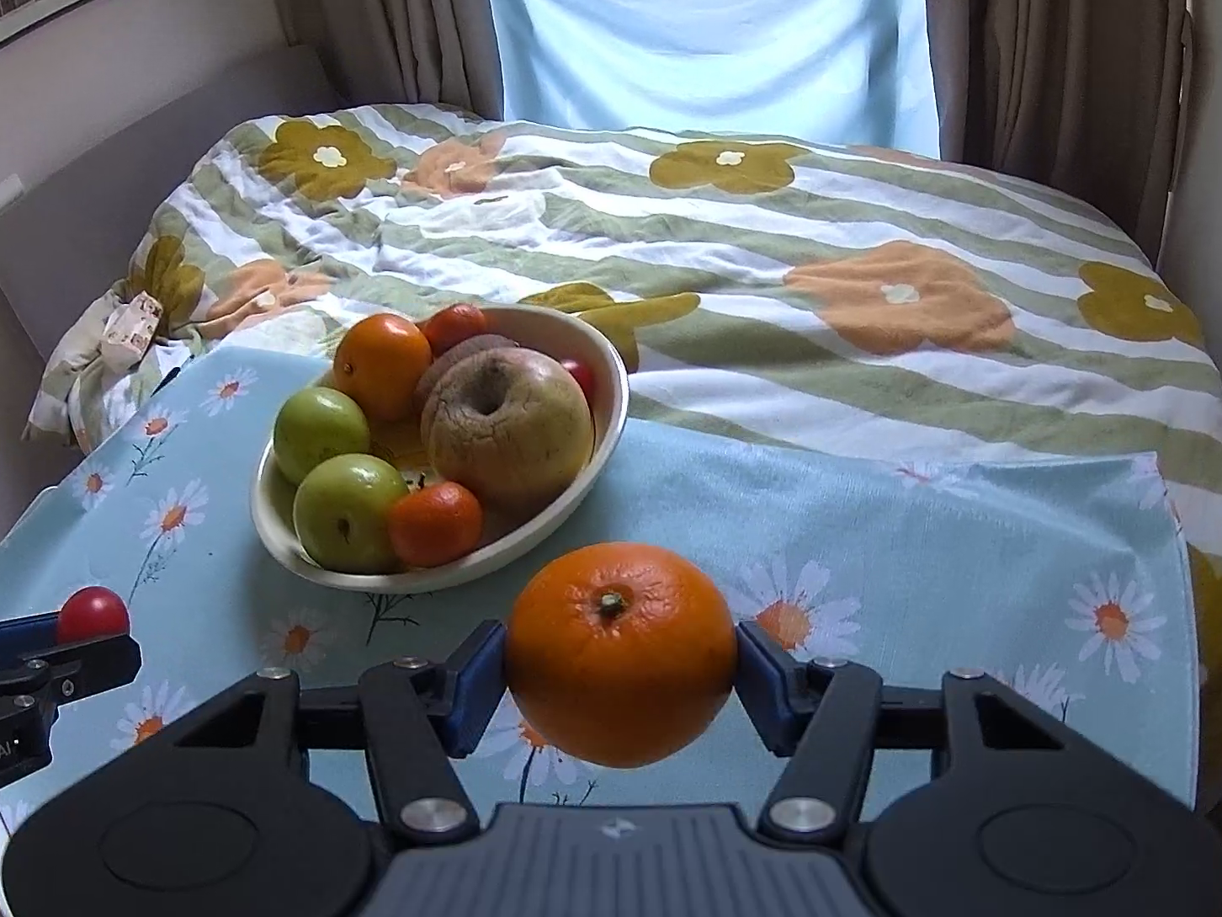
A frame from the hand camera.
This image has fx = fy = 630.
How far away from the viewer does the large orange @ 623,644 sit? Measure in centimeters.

I'd say 11.4 cm.

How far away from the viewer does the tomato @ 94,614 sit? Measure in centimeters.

I'd say 15.8 cm.

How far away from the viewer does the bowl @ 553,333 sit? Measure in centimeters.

I'd say 34.4 cm.

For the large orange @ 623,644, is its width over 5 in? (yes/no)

no

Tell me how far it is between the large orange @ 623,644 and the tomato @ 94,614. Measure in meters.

My estimate is 0.187 m.

